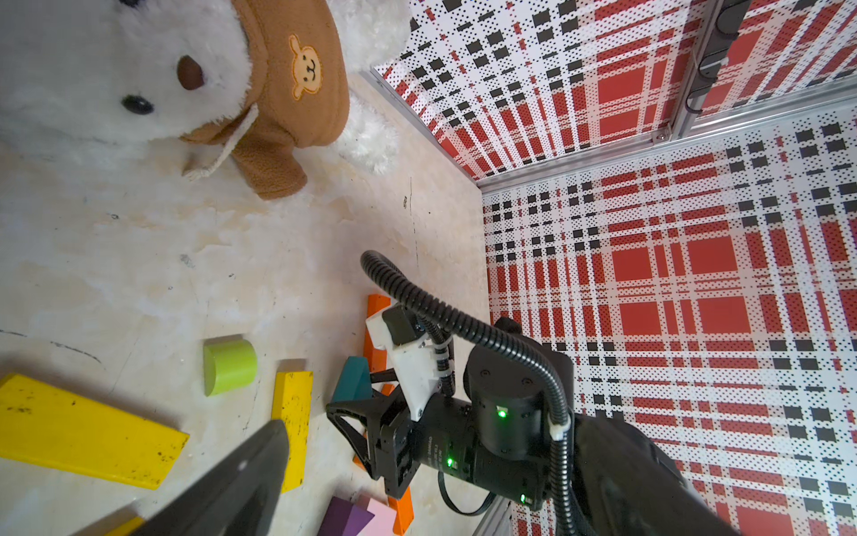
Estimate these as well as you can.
What is the remaining forward travel for the fingers to reach the teal triangle at pixel <353, 380>?
Options: 25 centimetres | 17 centimetres
Answer: 17 centimetres
Should the end effector go left or right so it's aligned with the teal triangle at pixel <353, 380>?
Options: left | right
Answer: left
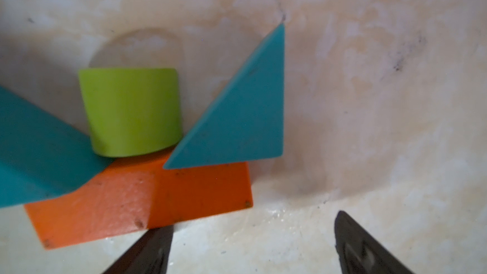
Should the end effector go left or right so it's aligned with the short orange block at pixel <184, 194>?
Options: left | right
Answer: left
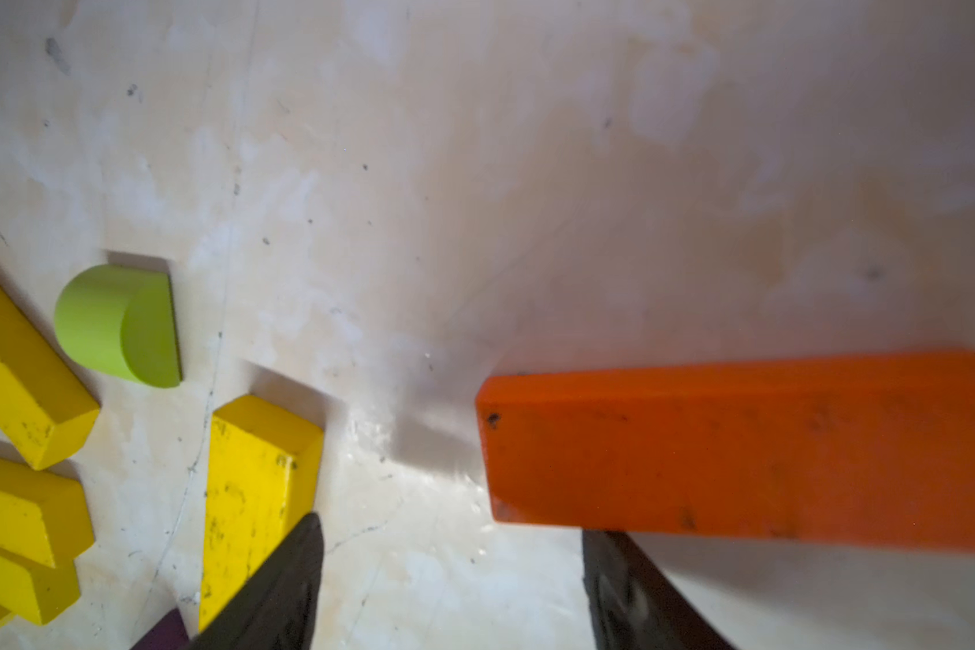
Should the end effector go left or right so it's aligned with the orange block at pixel <729, 453>?
Options: right | left
Answer: right
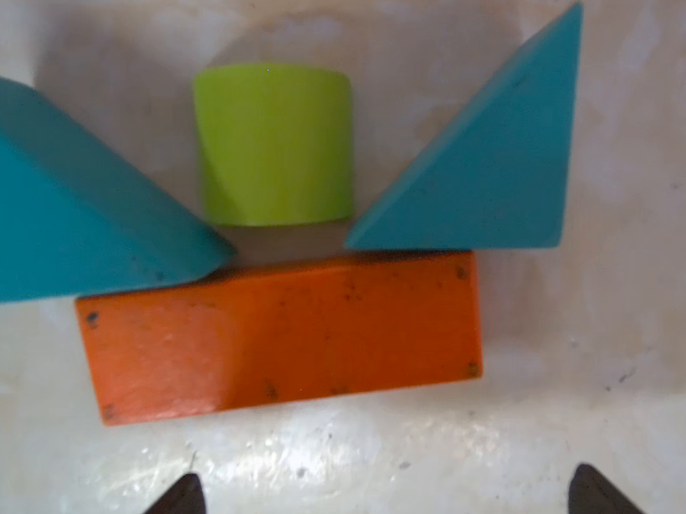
Should the end effector go left or right so it's aligned with the orange block at pixel <280, 338>?
Options: left | right
Answer: left
